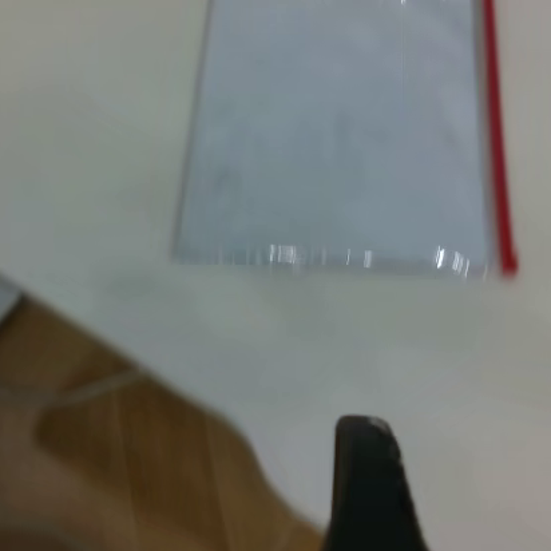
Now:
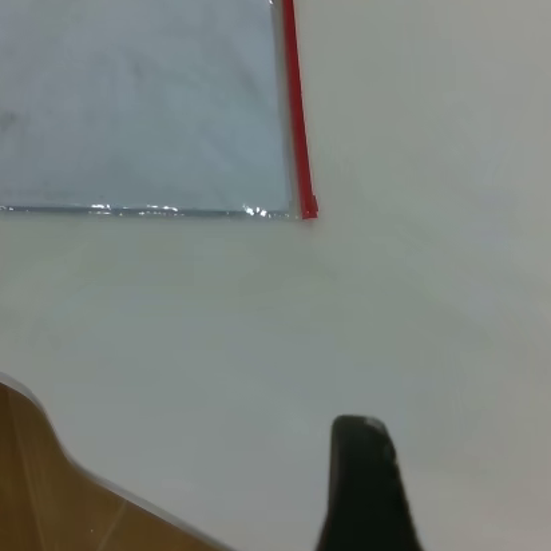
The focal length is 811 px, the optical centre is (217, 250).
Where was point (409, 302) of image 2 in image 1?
out of view
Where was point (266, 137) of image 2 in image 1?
[467, 191]
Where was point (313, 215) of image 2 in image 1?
[514, 268]
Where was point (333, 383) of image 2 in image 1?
[529, 443]
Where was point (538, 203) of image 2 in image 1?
out of view
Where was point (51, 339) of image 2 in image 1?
[260, 381]
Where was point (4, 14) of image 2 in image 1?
[221, 73]
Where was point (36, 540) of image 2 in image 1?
[222, 530]
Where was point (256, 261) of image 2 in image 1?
[453, 316]
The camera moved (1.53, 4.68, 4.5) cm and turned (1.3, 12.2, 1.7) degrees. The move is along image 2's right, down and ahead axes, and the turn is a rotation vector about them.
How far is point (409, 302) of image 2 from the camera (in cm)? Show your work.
In image 1: out of view, so can't triangulate
Depth ≈ 51.4 cm
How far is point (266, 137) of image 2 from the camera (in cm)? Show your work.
In image 1: (467, 191)
Lens distortion: small
Corrected for the turn = (467, 191) rotated by (-1.3, -12.2, -1.7) degrees = (285, 207)
Disparity in y = 207 - 137 = 70 px
Pixels from centre = 207 - 250 = -43 px
Depth = (focal length × move down - pixels from centre × move ahead) / disparity = (811 × 4.68 - (-43) × 4.5) / 70 = (3795.48 - (-193.5)) / 70 = 3988.98 / 70 = 57.0 cm
